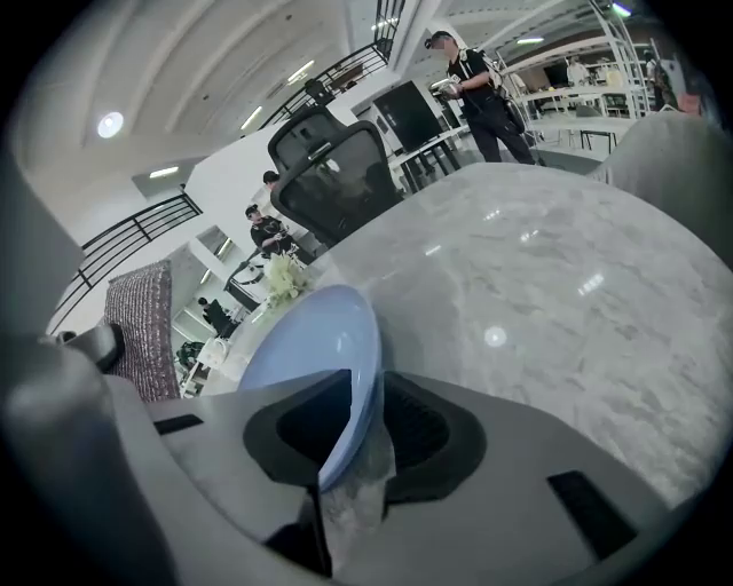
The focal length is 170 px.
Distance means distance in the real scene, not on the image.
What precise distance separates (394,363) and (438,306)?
62 mm

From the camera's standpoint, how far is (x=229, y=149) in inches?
94.86

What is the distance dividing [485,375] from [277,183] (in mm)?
772

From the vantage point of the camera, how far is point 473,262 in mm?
151

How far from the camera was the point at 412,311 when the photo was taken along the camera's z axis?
6.31 inches

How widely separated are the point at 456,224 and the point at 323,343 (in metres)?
0.23

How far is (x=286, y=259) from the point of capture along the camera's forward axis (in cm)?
43.7

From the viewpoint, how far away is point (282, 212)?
0.63m

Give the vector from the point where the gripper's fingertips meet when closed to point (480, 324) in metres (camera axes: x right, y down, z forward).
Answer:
(0.088, -0.027, 0.004)

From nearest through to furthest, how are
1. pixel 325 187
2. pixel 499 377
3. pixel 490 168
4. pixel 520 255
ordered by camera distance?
pixel 499 377, pixel 520 255, pixel 490 168, pixel 325 187

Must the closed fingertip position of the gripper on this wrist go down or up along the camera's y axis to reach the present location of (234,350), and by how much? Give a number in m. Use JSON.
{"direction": "down", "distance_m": 0.165}

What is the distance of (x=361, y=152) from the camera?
59.3cm

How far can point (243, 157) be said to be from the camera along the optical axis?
8.275ft

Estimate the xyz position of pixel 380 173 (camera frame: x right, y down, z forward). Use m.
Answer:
(0.057, -0.503, 0.680)

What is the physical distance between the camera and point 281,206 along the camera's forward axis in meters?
0.61

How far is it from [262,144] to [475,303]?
4.16m

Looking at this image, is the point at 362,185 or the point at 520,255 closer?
the point at 520,255

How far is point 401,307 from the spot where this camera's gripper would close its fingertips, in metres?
0.09

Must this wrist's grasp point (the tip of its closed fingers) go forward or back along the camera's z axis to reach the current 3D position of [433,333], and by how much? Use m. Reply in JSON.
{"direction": "forward", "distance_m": 0.025}

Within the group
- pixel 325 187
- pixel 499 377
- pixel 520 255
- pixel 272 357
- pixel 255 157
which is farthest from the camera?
pixel 255 157

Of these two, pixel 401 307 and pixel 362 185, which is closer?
pixel 401 307

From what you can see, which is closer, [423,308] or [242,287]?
[423,308]

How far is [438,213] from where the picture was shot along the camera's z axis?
0.26 m

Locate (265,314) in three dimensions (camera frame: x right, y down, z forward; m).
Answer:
(-0.326, 0.084, 0.502)

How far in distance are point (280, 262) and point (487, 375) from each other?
47.3 cm

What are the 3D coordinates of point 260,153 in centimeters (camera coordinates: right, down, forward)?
(-205.9, -257.6, 252.0)

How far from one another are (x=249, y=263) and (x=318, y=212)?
322.8 centimetres
